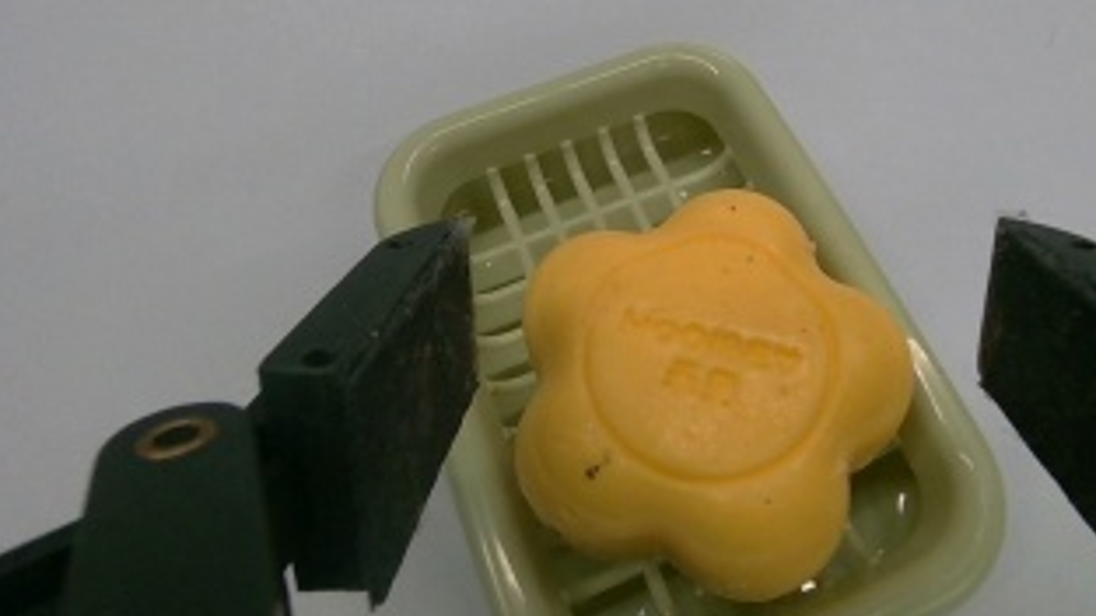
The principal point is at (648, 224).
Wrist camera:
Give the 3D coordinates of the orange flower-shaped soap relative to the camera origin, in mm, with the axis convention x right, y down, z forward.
(11, 24, 110)
